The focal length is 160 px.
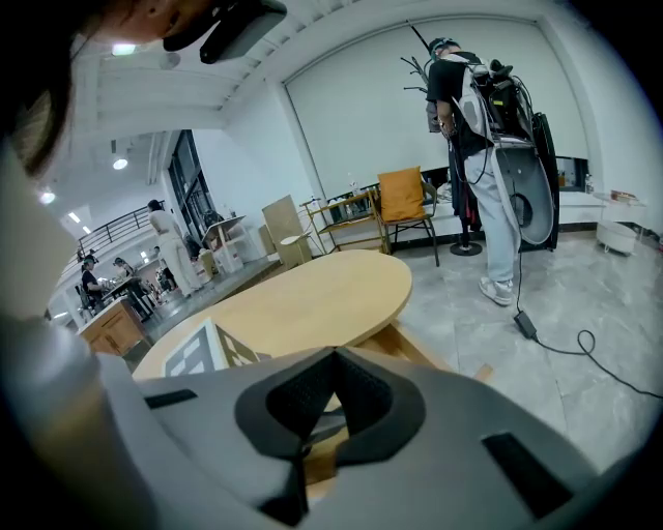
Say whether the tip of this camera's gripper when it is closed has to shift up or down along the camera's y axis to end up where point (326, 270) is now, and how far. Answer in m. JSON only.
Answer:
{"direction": "up", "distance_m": 0.047}

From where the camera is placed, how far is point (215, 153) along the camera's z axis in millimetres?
2112

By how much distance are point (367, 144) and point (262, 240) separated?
210.9 centimetres

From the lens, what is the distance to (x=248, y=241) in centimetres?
245.2

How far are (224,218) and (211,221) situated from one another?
1.777 feet

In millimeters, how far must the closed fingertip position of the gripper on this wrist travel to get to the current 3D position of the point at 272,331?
262

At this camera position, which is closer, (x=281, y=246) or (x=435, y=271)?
(x=435, y=271)

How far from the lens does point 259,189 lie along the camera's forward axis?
2.115 meters

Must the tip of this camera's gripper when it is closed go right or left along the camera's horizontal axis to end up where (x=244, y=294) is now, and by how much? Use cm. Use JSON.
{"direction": "left", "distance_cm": 36.1}

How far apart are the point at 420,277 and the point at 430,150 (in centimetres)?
131.8

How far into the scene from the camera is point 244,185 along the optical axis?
7.192 feet

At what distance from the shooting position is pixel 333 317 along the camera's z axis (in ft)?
1.013

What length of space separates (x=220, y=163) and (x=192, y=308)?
100.30 inches

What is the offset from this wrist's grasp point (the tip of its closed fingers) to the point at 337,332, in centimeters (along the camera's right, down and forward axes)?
(1.2, 5.9, 15.8)

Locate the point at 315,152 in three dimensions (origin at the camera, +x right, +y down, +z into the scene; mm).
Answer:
(-241, -1482, 1727)

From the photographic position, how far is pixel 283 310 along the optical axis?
15.49 inches

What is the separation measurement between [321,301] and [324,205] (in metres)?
1.824

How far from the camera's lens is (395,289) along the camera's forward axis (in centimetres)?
32.5

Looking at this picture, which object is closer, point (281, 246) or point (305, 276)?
point (305, 276)

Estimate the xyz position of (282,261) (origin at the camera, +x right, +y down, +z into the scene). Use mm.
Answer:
(-834, -124, 2446)

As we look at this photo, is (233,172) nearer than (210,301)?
No

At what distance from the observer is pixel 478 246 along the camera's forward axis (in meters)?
1.136

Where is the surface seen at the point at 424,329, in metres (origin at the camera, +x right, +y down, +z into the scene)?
(0.446, 0.301, 0.694)

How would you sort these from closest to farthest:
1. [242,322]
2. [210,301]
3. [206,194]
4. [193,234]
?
1. [242,322]
2. [210,301]
3. [206,194]
4. [193,234]

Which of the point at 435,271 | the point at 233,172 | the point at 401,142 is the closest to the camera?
the point at 435,271

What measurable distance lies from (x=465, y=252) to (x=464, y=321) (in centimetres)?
82.1

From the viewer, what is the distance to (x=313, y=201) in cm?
151.9
